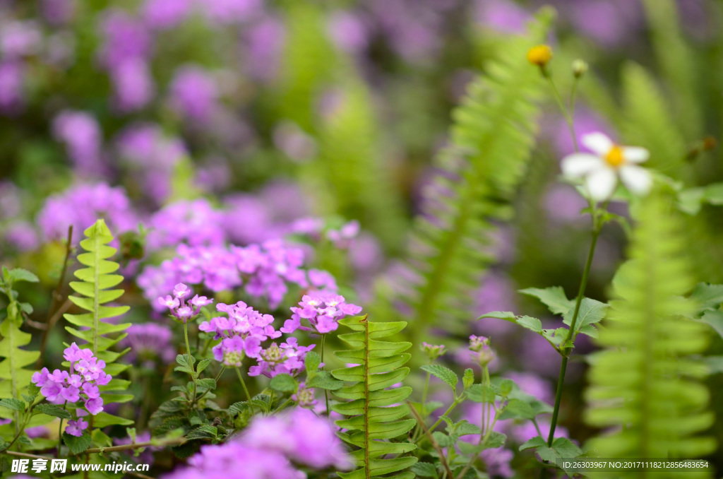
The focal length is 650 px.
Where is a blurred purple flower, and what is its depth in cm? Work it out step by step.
Position in the image: (86, 210)
Edges: (36, 217), (130, 205)
Span in the image = sqrt((130 - 36)^2 + (217 - 205)^2) = 95 px
Physical span: about 5.1 cm
Distance = focal length * physical span / span in the image = 650 * 5.1 / 95 = 34.9 cm
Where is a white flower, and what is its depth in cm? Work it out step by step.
Position in the image: (608, 167)
Edges: (563, 159), (652, 176)
Span in the image = sqrt((652 - 563)^2 + (176 - 159)^2) = 91 px
Physical span: about 3.1 cm
Distance = focal length * physical span / span in the image = 650 * 3.1 / 91 = 22.1 cm
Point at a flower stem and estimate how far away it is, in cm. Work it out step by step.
Position in the image: (571, 330)
Edges: (547, 446), (593, 211)
Span in the image = sqrt((593 - 547)^2 + (446 - 211)^2) = 239 px
Physical span: about 8.5 cm
Distance = focal length * physical span / span in the image = 650 * 8.5 / 239 = 23.1 cm
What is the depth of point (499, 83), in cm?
38.5
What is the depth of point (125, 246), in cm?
29.4
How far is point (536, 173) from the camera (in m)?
0.528
